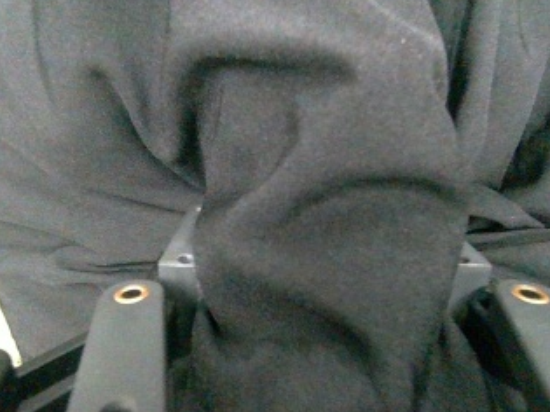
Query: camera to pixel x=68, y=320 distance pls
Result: roughly 10.4 cm
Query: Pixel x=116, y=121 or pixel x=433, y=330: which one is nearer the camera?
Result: pixel x=433, y=330
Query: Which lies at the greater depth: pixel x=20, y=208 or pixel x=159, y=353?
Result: pixel x=20, y=208
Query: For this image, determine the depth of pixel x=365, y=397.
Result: roughly 6.7 cm
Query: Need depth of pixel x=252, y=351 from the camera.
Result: roughly 7.1 cm
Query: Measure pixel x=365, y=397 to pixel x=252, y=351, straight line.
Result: roughly 2.2 cm
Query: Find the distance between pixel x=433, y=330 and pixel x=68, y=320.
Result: roughly 9.4 cm
